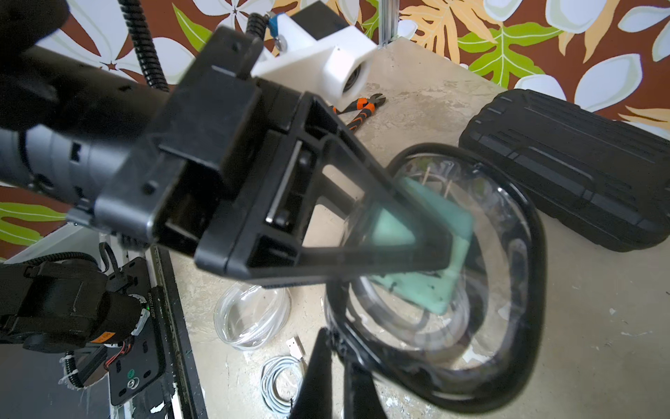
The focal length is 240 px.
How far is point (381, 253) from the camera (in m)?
0.09
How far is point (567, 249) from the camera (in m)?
0.32
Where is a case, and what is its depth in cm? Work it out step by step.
Location: (589, 164)
Edges: (551, 216), (595, 114)
Size in pixels = √((595 − 551)² + (216 − 114)²) = 111 px
Physical size ≈ 14.4 cm
Distance = focal length × physical size / size in pixels = 240 × 14.4 / 111 = 31.1 cm
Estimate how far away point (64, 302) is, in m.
0.26
